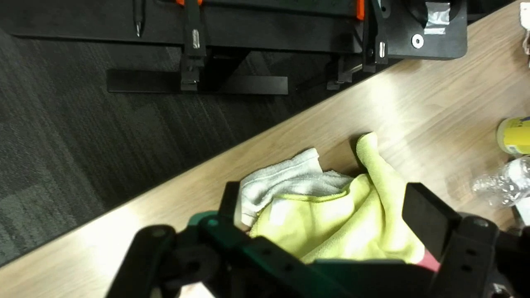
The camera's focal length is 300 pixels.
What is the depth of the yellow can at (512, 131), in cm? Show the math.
True span ≈ 6.8 cm
Opposite edges: (512, 118), (512, 155)
Apparent span = 155 - 118 = 37 px
Distance from the camera = focal length × true span / apparent span = 300 × 6.8 / 37 = 55.1 cm
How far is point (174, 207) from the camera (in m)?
0.394
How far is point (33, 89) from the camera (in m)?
0.954
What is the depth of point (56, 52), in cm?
96.8
